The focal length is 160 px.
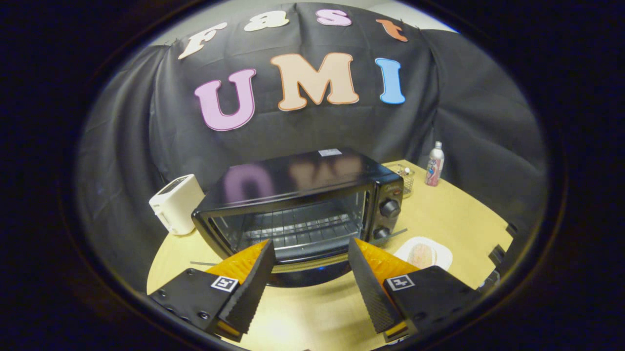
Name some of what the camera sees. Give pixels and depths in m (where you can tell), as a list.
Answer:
- white toaster [177, 204]
- glossy toaster oven [298, 204]: 0.203 m
- wooden table [312, 312]

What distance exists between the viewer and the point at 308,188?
21.4cm

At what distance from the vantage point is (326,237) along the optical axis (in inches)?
12.28

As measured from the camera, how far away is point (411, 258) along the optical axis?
10.02 inches

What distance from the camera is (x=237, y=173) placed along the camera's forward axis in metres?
0.297

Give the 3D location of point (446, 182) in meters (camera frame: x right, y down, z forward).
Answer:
(0.554, 0.000, 0.513)

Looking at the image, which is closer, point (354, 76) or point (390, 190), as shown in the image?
point (390, 190)

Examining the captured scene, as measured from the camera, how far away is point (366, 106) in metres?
0.630

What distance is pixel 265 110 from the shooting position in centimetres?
56.2

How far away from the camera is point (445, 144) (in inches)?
29.65

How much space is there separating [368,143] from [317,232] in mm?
579

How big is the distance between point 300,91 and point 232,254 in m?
0.653

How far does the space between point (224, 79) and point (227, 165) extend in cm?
45.3

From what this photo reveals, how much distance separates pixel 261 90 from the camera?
1.689ft

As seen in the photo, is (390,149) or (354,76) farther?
(390,149)

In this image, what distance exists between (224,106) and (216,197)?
0.541 meters

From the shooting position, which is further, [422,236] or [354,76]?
[354,76]

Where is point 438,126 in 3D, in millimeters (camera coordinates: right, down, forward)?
(803, -416, 756)
